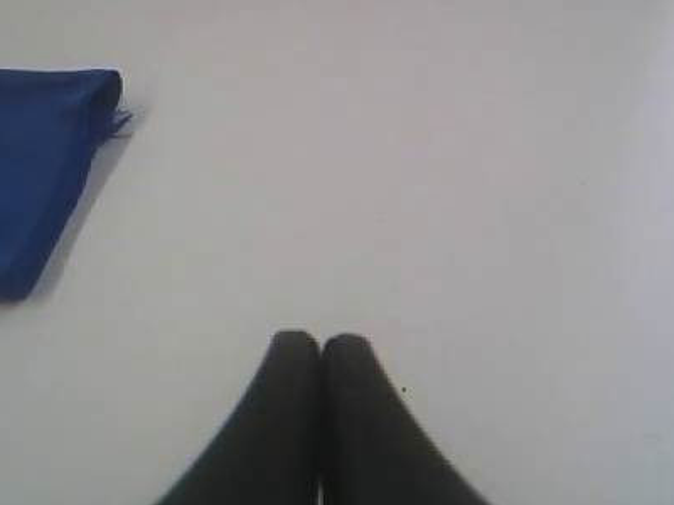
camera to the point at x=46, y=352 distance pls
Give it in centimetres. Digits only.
33.4
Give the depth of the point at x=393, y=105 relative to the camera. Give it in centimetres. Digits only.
48.0
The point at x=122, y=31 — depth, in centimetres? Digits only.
54.7
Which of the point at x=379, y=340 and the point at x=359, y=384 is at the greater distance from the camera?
point at x=379, y=340
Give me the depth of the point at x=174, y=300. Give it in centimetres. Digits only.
35.7
